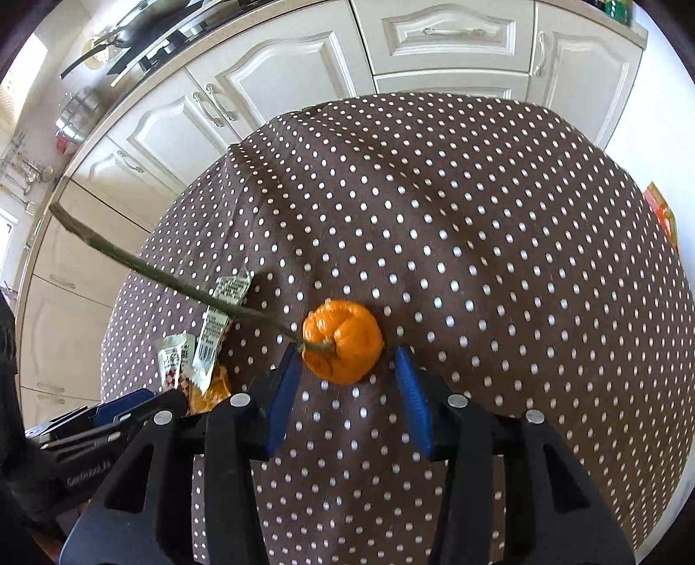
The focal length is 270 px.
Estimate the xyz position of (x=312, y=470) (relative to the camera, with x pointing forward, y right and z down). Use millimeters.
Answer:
(112, -18, 97)

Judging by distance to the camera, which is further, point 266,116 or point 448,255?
point 266,116

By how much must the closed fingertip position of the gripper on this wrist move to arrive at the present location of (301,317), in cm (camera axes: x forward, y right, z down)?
(1.1, -2.5, -1.8)

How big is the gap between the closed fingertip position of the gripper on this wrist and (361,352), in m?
0.016

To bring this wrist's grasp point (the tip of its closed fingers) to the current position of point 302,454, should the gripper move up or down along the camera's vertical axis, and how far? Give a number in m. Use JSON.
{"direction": "down", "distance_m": 0.052}

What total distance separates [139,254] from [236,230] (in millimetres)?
145

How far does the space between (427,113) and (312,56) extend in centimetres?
45.6

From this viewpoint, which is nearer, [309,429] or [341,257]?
[309,429]

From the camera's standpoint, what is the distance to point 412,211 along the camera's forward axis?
140 mm

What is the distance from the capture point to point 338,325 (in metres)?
0.119

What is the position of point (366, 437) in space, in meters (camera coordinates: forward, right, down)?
(0.111, 0.009, 0.073)

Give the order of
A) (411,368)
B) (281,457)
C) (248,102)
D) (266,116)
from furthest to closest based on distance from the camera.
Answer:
(266,116)
(248,102)
(281,457)
(411,368)

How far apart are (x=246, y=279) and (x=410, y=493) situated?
0.148 meters

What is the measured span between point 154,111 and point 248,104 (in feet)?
0.925

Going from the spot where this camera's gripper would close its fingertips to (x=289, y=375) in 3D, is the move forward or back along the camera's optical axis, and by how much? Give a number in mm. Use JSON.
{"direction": "back", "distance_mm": 33}

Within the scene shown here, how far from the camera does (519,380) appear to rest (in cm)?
9.9

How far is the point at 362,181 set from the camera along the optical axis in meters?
0.156

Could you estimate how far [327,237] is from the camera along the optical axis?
0.496ft

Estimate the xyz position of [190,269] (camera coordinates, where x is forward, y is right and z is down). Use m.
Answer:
(0.178, -0.118, -0.010)

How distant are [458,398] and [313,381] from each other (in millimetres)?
75

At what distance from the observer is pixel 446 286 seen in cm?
12.3

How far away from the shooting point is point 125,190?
74.9 centimetres

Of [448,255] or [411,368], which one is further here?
[448,255]

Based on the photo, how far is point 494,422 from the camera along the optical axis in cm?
6.8

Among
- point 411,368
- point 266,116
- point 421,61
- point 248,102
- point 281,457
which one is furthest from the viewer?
point 266,116

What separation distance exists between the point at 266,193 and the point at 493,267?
0.493 feet

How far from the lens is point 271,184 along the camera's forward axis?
177 millimetres
